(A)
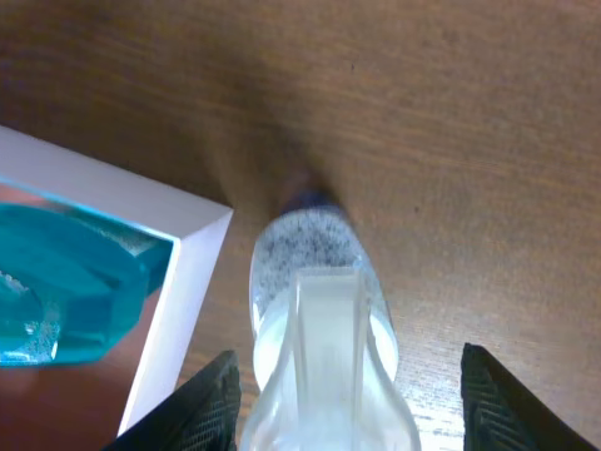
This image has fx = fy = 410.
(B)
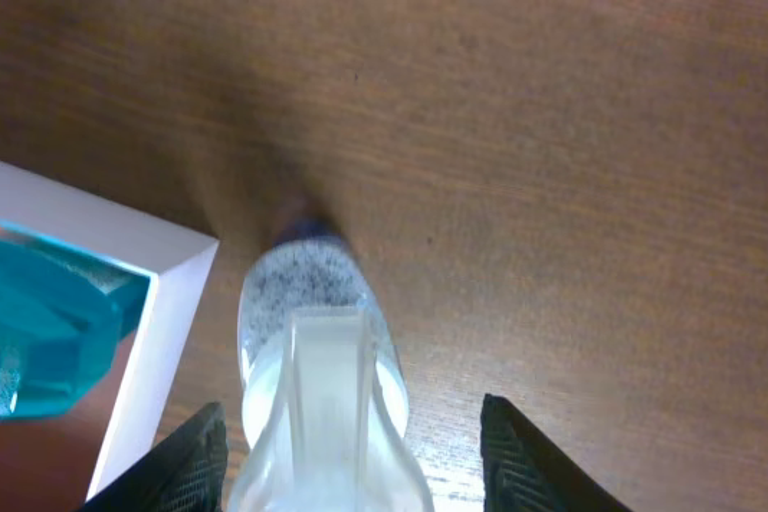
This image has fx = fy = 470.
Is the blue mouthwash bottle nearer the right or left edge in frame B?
left

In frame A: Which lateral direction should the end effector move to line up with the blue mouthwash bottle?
left

